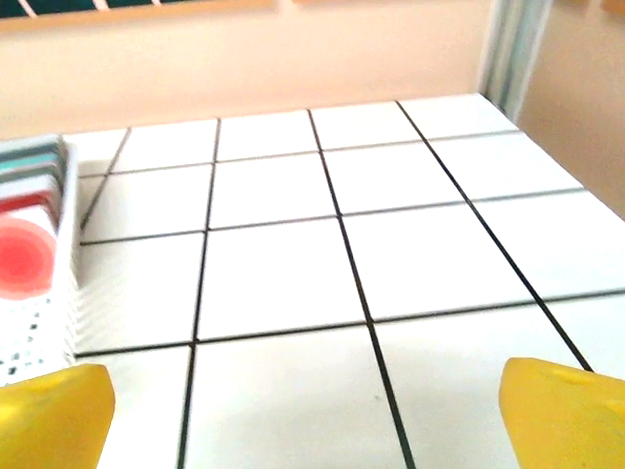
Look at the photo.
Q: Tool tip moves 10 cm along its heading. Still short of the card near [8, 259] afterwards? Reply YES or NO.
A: YES
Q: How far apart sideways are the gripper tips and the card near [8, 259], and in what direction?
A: left 17.6 cm
